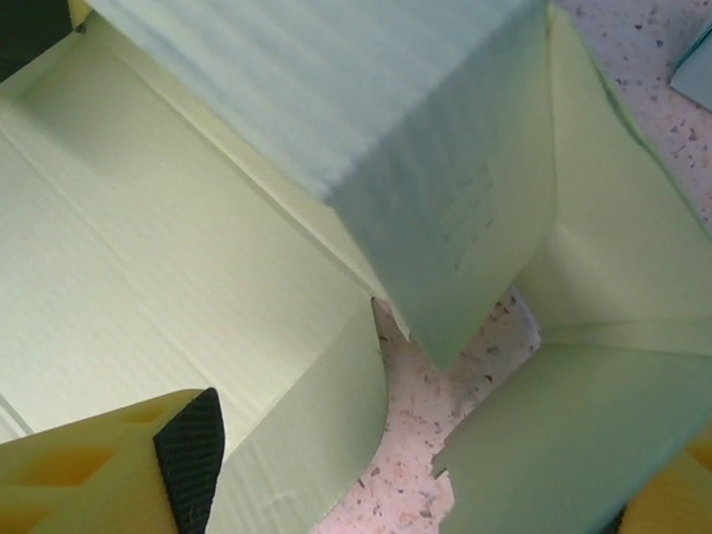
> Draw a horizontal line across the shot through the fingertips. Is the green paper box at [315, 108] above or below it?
above
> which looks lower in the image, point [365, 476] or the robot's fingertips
point [365, 476]
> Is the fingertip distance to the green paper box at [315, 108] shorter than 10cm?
yes
